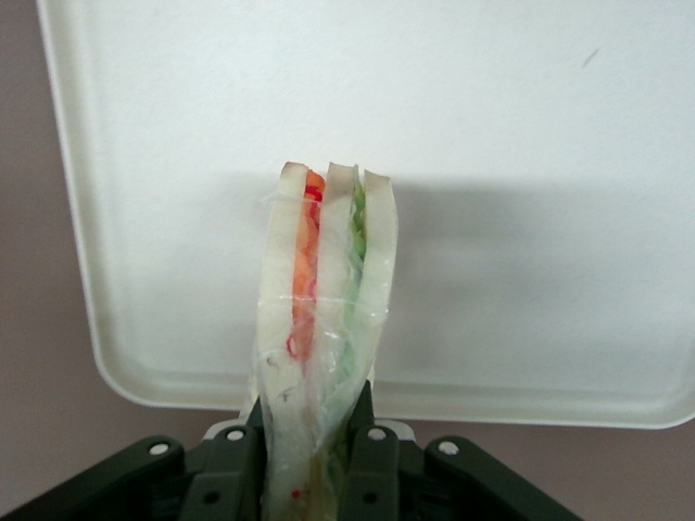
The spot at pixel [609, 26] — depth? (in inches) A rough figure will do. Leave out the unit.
8
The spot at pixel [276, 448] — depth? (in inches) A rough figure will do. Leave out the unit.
5
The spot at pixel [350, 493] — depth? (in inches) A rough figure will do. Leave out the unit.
3
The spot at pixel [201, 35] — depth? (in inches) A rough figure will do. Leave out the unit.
8
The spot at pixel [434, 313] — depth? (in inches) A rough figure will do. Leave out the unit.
10
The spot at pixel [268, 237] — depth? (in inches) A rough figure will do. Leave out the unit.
5
